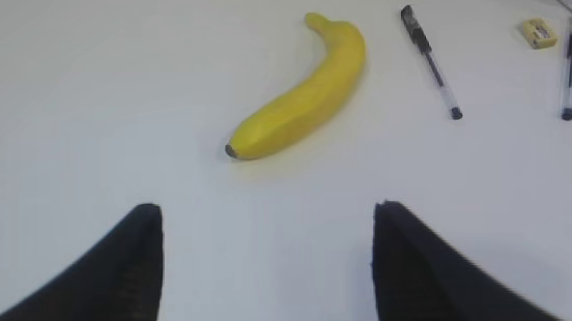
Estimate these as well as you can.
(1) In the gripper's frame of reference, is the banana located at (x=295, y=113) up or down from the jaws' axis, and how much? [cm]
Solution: 8.6 cm down
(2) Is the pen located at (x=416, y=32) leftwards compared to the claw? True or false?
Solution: False
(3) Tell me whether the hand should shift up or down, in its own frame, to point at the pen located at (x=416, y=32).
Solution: Down
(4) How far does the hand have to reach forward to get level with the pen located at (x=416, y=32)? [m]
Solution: About 0.417 m
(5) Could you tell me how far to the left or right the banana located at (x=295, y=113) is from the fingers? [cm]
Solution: 2.6 cm right
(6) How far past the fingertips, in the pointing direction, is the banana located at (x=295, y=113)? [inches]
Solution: About 11.4 in
